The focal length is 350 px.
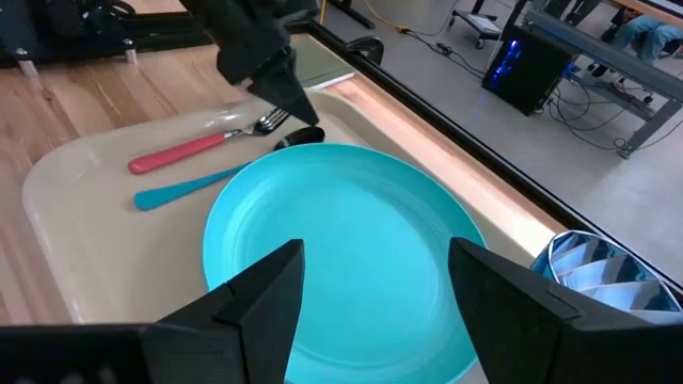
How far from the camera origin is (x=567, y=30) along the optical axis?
2.488 m

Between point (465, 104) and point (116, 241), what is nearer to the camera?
point (116, 241)

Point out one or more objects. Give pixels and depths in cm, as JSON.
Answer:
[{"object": "small olive-green flat rectangle", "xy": [323, 68], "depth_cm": 55.4}]

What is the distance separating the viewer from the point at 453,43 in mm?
3370

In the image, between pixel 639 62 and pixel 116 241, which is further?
pixel 639 62

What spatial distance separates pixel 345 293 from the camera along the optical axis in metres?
0.294

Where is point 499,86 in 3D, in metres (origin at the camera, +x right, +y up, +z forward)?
(1.210, 0.852, 2.763)

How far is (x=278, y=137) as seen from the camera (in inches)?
16.34

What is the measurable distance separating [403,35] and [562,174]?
6.112ft

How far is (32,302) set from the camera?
0.785 feet

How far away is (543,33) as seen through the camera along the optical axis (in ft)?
8.258

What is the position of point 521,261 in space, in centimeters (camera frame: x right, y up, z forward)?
(18.8, -7.4, 37.6)

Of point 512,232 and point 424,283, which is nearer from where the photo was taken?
point 424,283

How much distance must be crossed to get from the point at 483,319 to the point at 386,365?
0.202m

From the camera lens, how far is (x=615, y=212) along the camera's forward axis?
2094mm

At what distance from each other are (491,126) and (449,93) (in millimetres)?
420

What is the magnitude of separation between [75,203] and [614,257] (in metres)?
0.427

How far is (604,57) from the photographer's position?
2.535m
